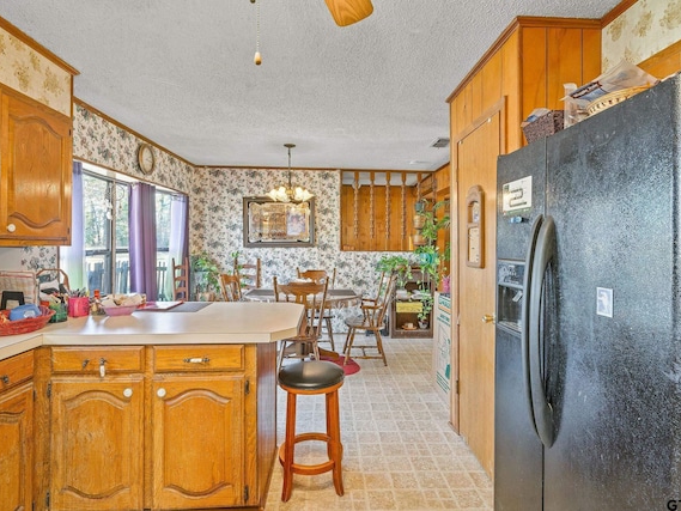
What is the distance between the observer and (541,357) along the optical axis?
3.83 ft

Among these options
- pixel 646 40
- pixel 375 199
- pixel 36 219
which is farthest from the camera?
pixel 375 199

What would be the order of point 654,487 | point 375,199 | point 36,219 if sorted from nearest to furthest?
point 654,487 < point 36,219 < point 375,199

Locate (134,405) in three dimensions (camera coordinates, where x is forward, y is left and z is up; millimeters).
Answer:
(1758, 923, -671)

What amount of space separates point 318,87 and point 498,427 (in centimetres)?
235

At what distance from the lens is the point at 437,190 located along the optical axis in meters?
5.72

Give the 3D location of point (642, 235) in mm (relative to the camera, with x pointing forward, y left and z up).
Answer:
(834, -648, 44)

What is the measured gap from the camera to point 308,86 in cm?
273

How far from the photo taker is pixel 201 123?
11.8ft

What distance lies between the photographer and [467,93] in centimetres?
257

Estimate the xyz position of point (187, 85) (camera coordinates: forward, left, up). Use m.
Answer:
(2.71, 1.06, 1.18)

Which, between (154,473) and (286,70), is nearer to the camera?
(154,473)

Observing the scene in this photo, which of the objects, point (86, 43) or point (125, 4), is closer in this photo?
point (125, 4)

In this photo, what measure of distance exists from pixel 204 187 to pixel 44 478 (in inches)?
176

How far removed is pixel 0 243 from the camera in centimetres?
188

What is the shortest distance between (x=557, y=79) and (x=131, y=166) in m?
3.64

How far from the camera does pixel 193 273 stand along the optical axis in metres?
5.48

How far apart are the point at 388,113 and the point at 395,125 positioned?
0.35 meters

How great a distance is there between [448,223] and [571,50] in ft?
8.31

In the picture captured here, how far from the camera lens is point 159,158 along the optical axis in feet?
14.8

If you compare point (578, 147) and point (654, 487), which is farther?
point (578, 147)

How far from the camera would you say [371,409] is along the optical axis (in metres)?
3.12

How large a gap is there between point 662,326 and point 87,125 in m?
3.72
